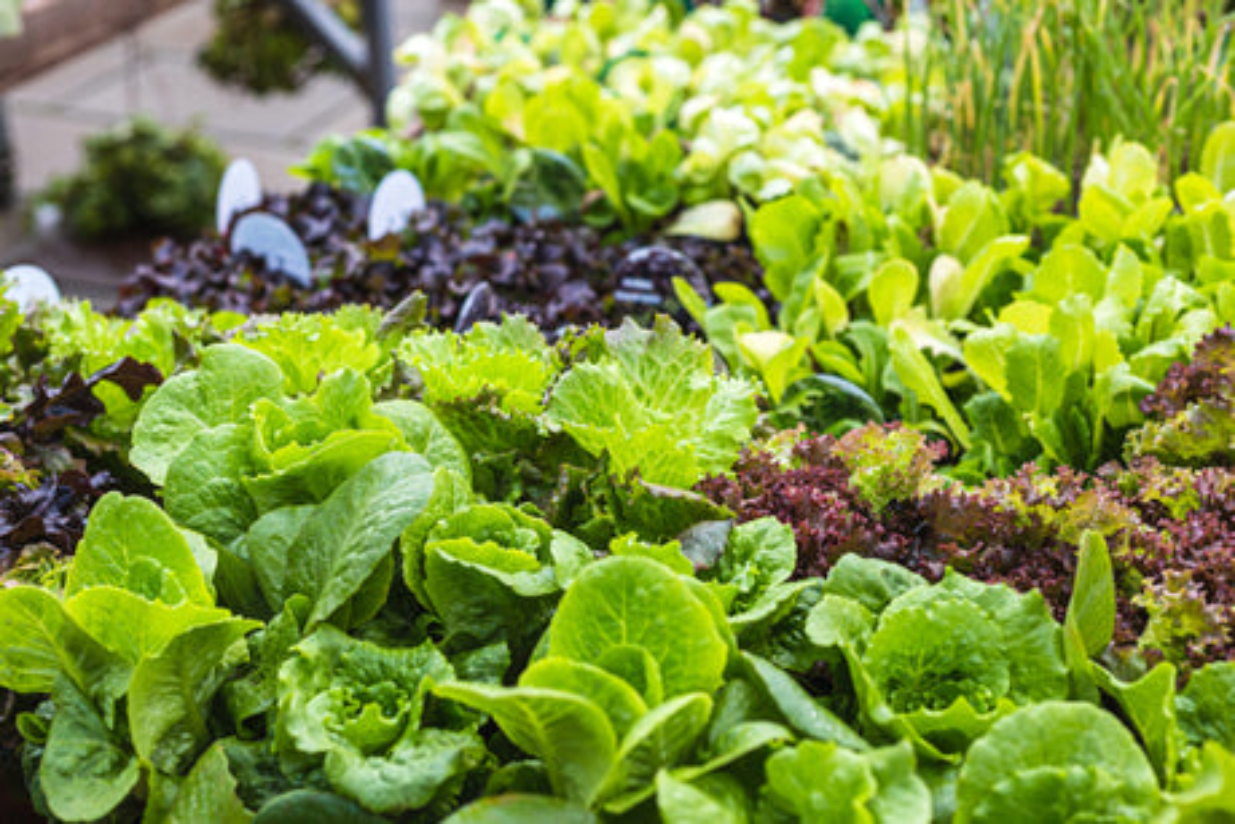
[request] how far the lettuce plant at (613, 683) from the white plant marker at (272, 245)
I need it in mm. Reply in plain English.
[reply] Straight-line distance, the lettuce plant at (613, 683) to the white plant marker at (272, 245): 833 millimetres.
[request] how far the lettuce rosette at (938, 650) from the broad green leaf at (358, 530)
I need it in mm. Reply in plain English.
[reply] Straight-line distance, the lettuce rosette at (938, 650) to the broad green leaf at (358, 530): 308 millimetres.
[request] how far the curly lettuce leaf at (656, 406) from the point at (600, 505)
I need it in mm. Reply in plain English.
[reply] Straight-line distance, the curly lettuce leaf at (656, 406) to the point at (600, 505): 83 millimetres.
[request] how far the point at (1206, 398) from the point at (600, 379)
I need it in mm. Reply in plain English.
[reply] Straight-line distance, the point at (1206, 398) to the point at (600, 379): 397 millimetres.
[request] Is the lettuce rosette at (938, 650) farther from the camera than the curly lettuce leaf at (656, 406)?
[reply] Nope.
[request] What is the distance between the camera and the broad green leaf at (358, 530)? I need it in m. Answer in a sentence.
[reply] The range from the camera to the broad green leaf at (358, 530) is 0.999 metres.
